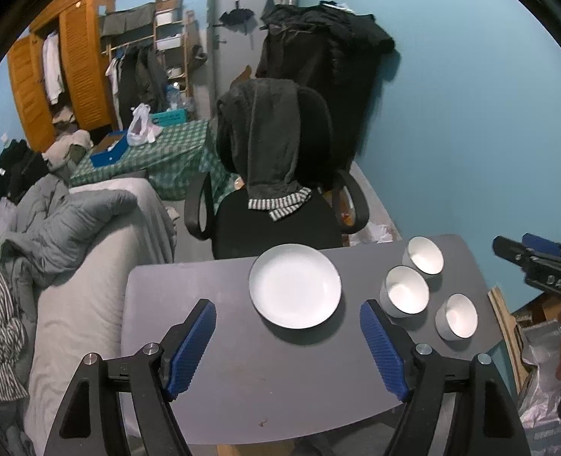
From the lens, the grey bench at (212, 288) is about 44.0 cm away.
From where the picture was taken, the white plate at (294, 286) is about 44.7 cm away.
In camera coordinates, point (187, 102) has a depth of 166.2 cm.
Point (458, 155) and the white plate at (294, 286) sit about 64.3 cm from each other.
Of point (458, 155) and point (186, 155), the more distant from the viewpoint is point (186, 155).
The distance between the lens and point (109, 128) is 154.0 cm.
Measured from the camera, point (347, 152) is 118.1 cm away.
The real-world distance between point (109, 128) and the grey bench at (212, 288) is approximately 208.5 cm.
